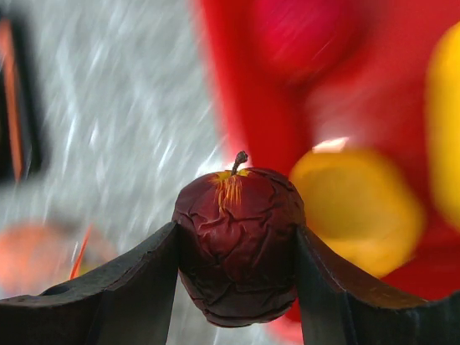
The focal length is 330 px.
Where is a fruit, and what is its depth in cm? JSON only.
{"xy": [238, 218], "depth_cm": 12.4}
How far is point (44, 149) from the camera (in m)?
0.42
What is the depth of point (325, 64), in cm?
21.9
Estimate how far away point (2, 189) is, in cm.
48.3
